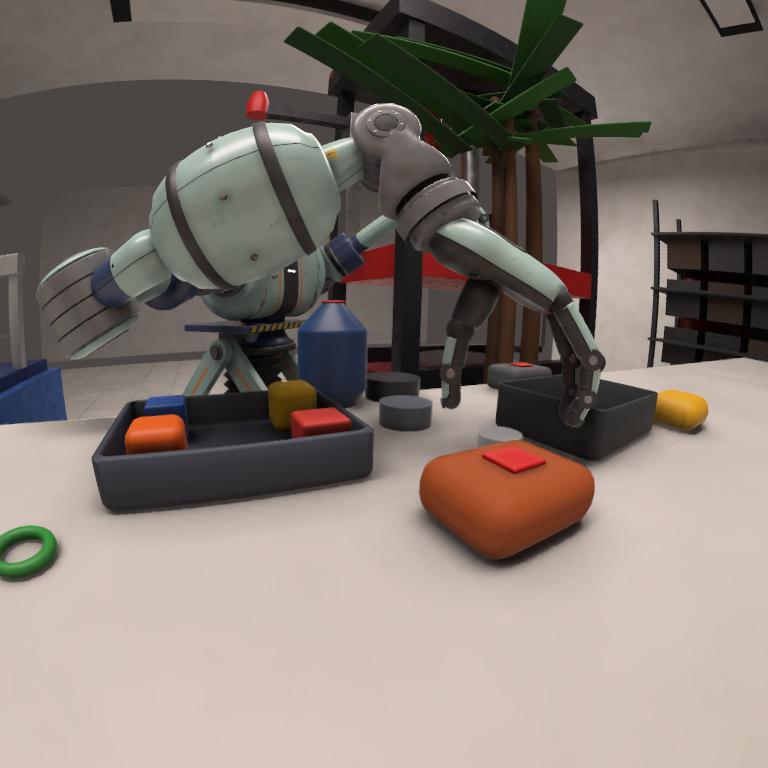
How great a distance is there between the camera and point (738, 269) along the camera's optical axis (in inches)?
104.16

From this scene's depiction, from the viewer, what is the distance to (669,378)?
27.94 inches

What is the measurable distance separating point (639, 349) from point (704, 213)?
2392 millimetres

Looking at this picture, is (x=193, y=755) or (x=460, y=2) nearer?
(x=193, y=755)

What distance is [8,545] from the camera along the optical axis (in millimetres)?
115

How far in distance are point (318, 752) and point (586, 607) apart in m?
0.12

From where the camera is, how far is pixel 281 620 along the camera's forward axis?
0.12 meters

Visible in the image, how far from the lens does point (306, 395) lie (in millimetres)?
312

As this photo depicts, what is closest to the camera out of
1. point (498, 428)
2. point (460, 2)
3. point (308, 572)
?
point (308, 572)

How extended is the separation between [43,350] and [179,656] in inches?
395.99

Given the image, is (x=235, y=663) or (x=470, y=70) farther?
(x=470, y=70)

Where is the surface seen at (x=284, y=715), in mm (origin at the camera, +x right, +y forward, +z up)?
(-30, 80, -99)

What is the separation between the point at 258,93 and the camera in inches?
49.57

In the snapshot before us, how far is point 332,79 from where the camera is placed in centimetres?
173.4

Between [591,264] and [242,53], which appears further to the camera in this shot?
[242,53]

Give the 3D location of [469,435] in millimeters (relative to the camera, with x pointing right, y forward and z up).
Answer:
(78, 341, -47)

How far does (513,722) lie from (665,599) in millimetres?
95

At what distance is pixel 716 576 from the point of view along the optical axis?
0.396 ft

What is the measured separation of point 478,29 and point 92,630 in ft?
7.23

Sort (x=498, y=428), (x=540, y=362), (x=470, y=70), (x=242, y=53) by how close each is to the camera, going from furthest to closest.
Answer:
(x=242, y=53) → (x=540, y=362) → (x=470, y=70) → (x=498, y=428)

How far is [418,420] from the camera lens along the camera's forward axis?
34.9cm

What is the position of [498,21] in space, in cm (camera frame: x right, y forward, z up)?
(105.5, 225.3, 334.1)

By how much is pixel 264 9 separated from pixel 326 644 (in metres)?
3.79
